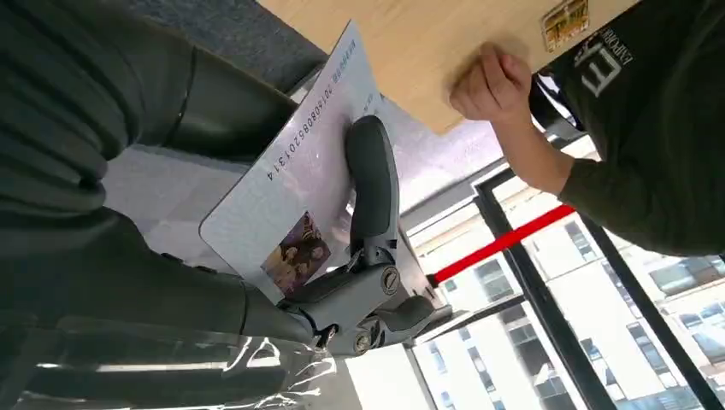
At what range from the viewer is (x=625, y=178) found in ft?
2.259

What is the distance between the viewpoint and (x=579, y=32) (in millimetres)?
485

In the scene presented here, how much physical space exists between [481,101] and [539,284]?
10.023 ft

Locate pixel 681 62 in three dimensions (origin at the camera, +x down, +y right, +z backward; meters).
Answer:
(-0.272, 0.595, -0.685)

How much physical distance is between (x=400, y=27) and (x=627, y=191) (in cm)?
57.3

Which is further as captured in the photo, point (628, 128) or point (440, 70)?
point (628, 128)

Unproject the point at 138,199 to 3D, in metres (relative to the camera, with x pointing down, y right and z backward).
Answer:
(-0.040, -1.061, -1.737)

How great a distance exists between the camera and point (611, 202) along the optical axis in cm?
68.9

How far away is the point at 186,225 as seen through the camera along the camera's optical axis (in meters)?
2.123

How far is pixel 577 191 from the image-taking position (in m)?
0.691

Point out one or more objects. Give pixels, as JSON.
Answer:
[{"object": "card", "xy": [290, 191]}]

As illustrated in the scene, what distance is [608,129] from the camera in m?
0.802

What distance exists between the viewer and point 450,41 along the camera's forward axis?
0.418 meters

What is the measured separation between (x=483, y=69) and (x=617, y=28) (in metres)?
0.562

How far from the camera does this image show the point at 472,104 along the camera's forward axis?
47.9cm

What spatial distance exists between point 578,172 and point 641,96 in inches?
9.53

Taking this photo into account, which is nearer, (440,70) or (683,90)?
(440,70)
